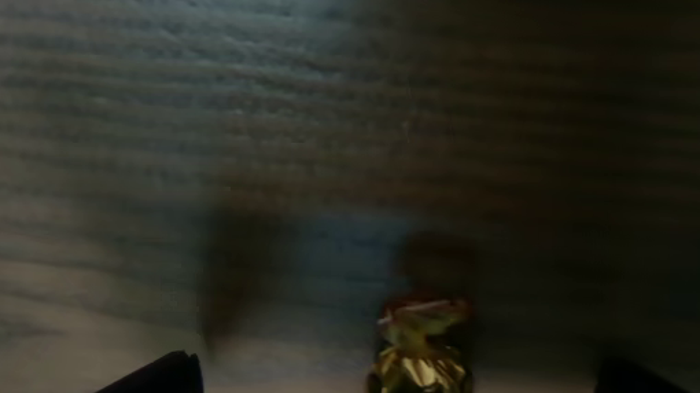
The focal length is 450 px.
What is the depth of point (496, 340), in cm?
9.6
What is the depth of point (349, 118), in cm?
7.3
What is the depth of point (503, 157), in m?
0.075
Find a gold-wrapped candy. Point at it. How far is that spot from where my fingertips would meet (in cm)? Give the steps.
Where the fingertips would meet: pixel (405, 357), depth ≈ 9.9 cm
Gold-wrapped candy: pixel (420, 379), depth ≈ 8.7 cm
Ahead = object depth - fingertip depth = 8.7 - 9.9 = -1.2 cm
Right of the fingertips ≈ 0.3 cm
Down from the fingertips ≈ 0.1 cm
Distance = √(ahead² + right² + down²) = √((-1.2)² + 0.3² + 0.1²) = 1.2 cm
